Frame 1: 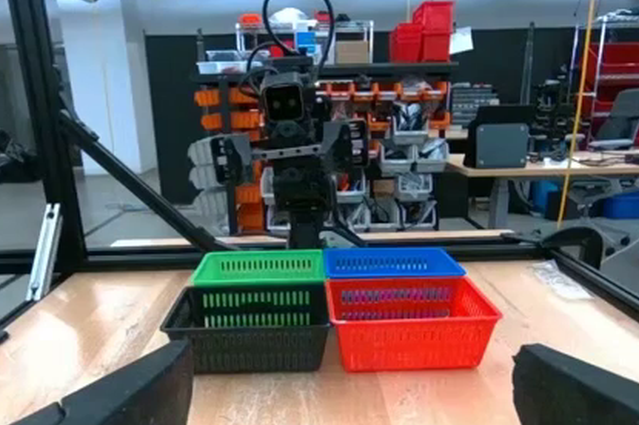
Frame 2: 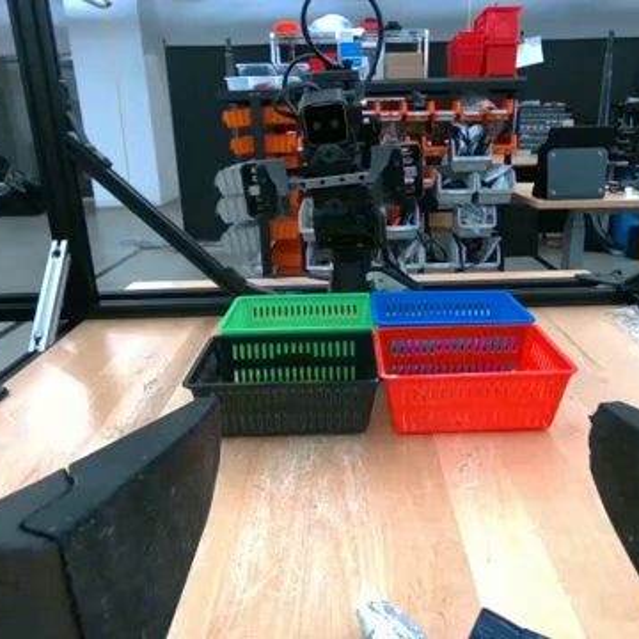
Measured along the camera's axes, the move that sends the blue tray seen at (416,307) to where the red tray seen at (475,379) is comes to 2cm right, 6cm down and 18cm back.
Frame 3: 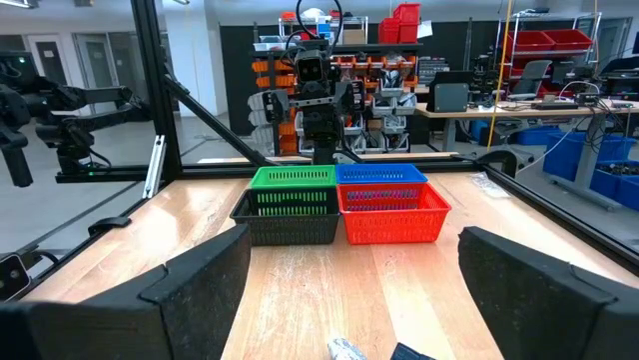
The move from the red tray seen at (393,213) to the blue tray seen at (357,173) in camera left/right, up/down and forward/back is 3cm left, 6cm up and 18cm forward.
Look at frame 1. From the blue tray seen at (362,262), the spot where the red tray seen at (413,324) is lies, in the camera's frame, 2cm right, 6cm down and 18cm back.
